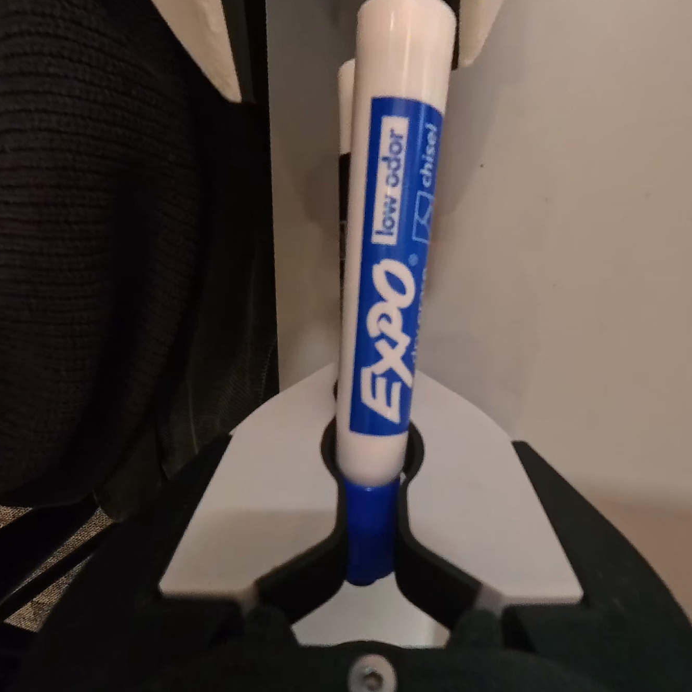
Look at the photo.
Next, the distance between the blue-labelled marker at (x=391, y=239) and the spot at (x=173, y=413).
0.238 m.
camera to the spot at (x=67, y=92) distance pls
0.178 m.
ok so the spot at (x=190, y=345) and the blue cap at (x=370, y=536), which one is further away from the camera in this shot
The spot at (x=190, y=345).
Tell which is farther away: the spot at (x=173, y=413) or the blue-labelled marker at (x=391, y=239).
The spot at (x=173, y=413).
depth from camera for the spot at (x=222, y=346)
0.258 m.
